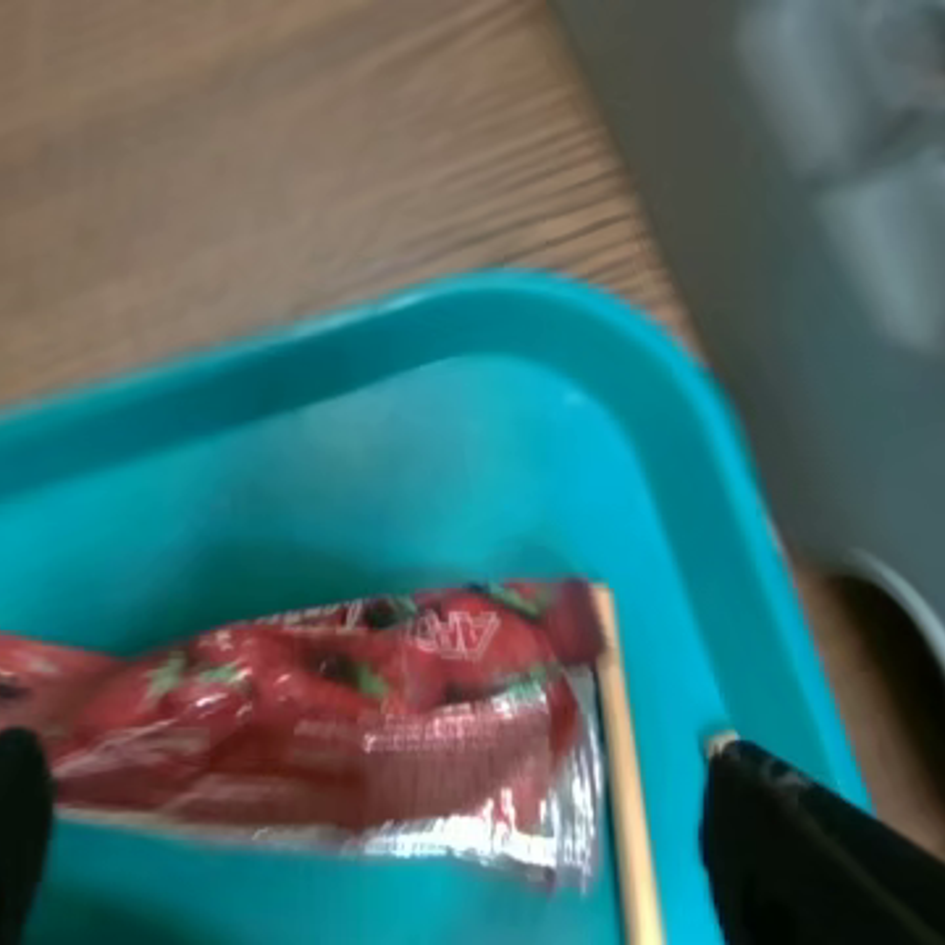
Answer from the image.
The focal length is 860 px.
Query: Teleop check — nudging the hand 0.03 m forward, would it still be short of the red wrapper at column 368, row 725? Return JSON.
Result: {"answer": true}
